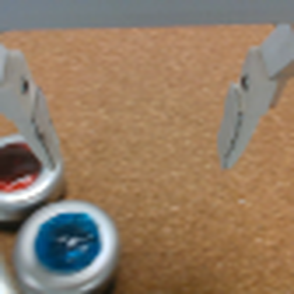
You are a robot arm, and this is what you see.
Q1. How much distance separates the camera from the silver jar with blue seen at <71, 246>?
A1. 0.235m.

